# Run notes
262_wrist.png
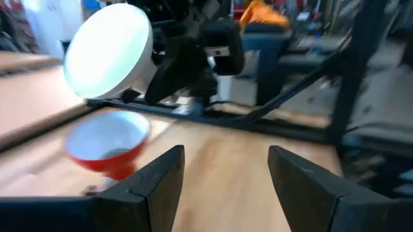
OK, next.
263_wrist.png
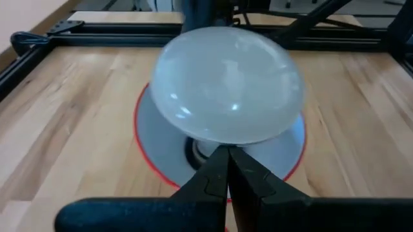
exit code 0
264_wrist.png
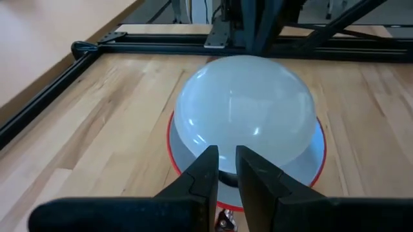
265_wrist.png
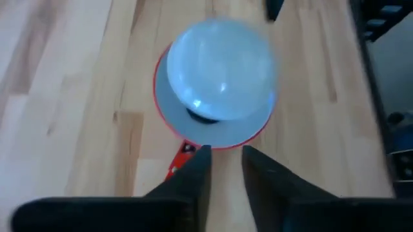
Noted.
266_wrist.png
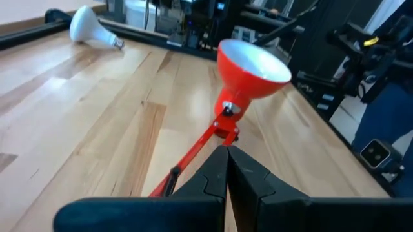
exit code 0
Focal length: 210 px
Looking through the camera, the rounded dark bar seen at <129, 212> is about 3.4 cm away.
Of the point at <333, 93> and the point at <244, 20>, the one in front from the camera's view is the point at <333, 93>.
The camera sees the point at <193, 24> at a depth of 65.5 cm.
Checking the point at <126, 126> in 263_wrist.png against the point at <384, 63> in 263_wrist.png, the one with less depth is the point at <126, 126> in 263_wrist.png.
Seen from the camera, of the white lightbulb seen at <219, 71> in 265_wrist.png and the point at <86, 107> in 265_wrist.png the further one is the point at <86, 107> in 265_wrist.png.
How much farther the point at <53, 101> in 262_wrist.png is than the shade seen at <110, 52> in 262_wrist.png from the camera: 60.6 cm.
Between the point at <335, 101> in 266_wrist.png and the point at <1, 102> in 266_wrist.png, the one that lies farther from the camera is the point at <335, 101> in 266_wrist.png.
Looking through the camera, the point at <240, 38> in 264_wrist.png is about 46.3 cm away.
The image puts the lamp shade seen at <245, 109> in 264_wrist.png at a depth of 13.7 cm.
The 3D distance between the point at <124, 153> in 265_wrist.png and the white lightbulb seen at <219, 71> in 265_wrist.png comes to 21.3 cm.
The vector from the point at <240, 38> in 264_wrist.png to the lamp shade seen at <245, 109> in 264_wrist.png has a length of 37.2 cm.
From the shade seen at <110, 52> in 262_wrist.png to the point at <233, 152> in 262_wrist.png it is 37.6 cm.
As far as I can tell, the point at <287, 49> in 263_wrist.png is 45.0 cm from the camera.
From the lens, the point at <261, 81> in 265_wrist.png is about 17.6 cm away.
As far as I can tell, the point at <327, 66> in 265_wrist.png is 38.5 cm from the camera.
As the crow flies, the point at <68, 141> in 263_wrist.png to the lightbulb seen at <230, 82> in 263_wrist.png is 28.5 cm.
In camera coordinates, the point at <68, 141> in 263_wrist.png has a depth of 29.6 cm.
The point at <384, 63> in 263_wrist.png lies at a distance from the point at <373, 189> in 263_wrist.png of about 30.3 cm.
